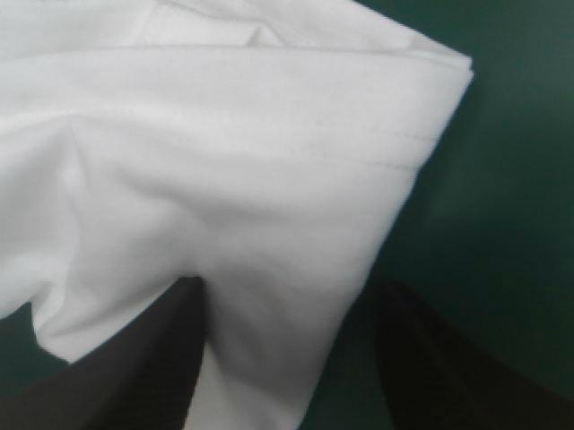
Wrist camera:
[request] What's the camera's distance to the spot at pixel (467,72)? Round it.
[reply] The photo places the spot at pixel (467,72) at a depth of 10 centimeters.
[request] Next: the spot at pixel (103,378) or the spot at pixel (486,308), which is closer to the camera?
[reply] Checking the spot at pixel (103,378) against the spot at pixel (486,308), the one with less depth is the spot at pixel (103,378).
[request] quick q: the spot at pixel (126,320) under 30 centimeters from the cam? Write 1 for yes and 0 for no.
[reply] 1
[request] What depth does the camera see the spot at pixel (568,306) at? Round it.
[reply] From the viewpoint of this photo, the spot at pixel (568,306) is 10 centimeters away.
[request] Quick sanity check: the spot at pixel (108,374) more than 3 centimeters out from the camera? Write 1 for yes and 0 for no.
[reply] 1
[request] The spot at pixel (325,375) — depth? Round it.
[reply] The spot at pixel (325,375) is at a depth of 13 centimeters.
